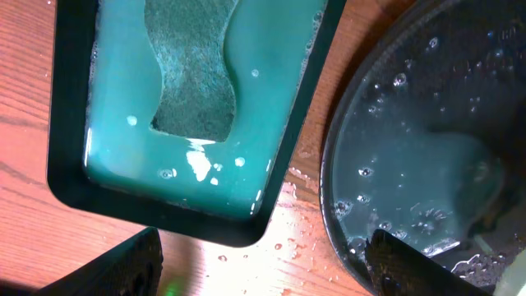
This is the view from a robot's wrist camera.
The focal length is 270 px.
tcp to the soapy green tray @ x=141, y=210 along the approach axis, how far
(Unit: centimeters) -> Roughly 13.2 centimeters.
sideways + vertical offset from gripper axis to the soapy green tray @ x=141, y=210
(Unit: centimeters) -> Left 11.8 centimeters, then down 9.3 centimeters.
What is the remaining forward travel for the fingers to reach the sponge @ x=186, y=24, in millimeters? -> Roughly 168 millimeters.
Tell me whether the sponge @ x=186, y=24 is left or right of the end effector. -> Left.
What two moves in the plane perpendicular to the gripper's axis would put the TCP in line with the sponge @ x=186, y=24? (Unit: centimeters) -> Left 6.4 centimeters, then up 6.8 centimeters.
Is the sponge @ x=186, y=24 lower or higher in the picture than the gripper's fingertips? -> Higher.
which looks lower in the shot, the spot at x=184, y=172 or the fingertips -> The fingertips.
